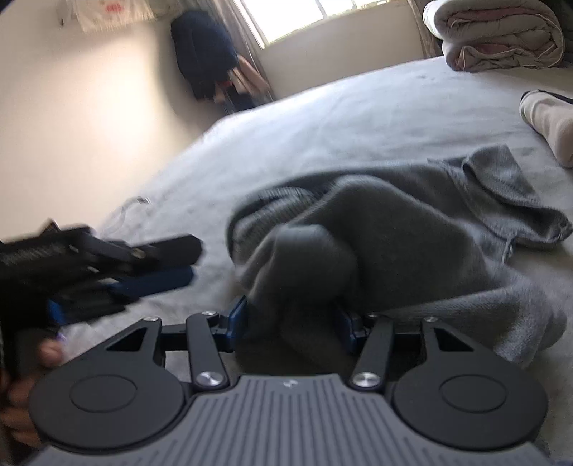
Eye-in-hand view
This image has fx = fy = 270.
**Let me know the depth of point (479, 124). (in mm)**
About 294 mm.

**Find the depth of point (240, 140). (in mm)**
866 mm.

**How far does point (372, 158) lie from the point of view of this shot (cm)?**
About 34.2 cm from the camera.

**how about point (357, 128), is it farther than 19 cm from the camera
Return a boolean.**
True

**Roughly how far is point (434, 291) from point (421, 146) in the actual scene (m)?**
I'd say 0.271 m.

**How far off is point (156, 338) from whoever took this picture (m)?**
Depth: 0.072 m.

